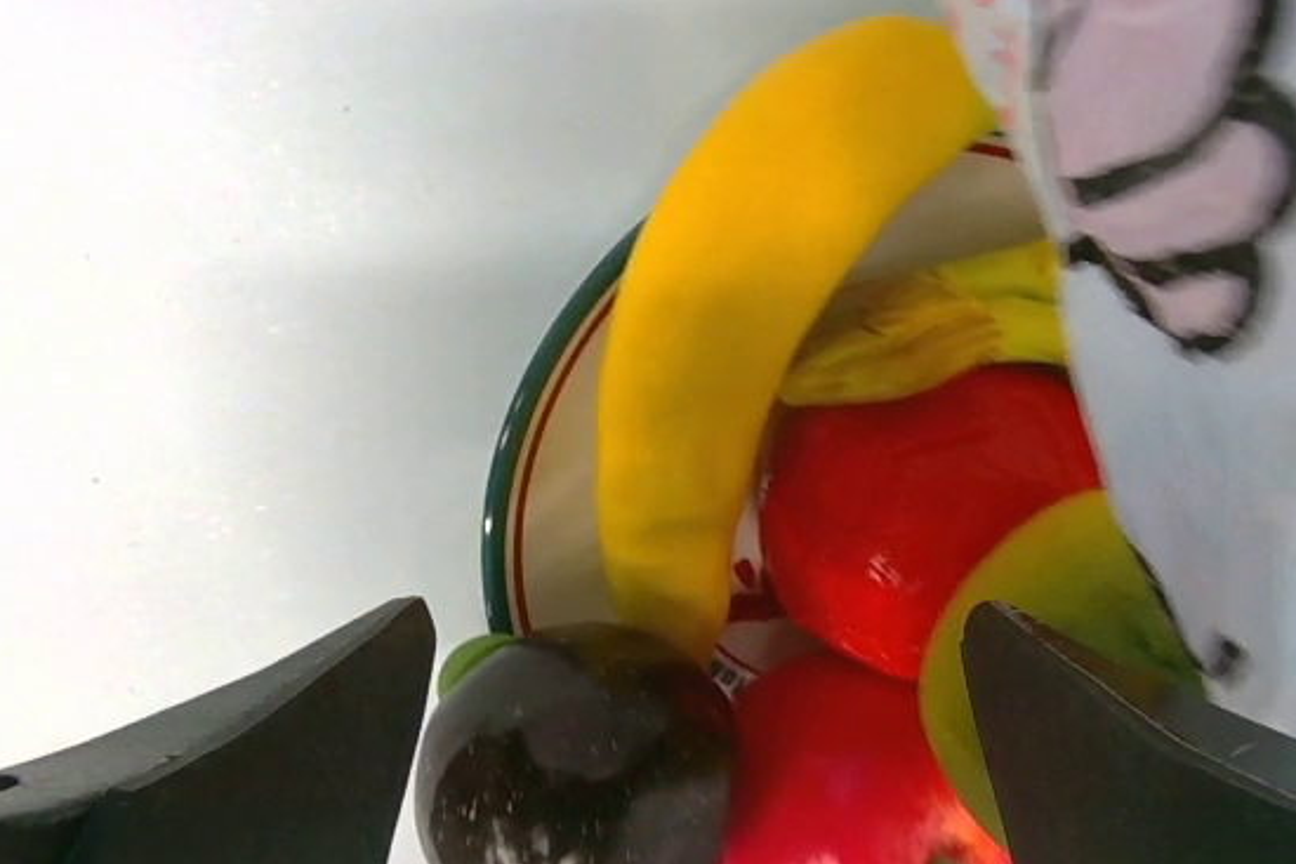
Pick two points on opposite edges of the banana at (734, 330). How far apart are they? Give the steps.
Real size ≈ 12.2 cm
Edge pixels: (606, 573), (902, 16)
Size in the image = √((902 − 606)² + (573 − 16)²) = 631 px
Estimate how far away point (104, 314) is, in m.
0.19
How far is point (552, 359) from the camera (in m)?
0.19
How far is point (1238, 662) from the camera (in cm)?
11.8
